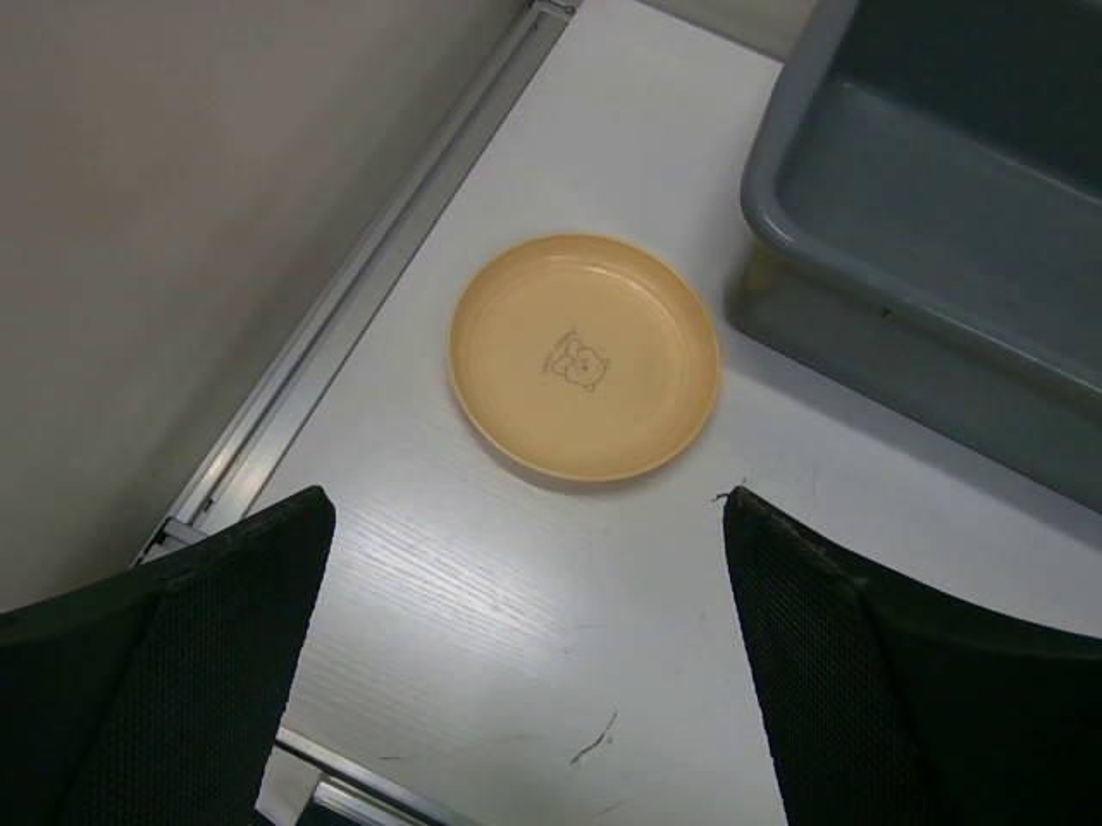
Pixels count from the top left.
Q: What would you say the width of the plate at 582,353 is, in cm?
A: approximately 19.5 centimetres
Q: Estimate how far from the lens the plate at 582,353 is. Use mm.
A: approximately 504 millimetres
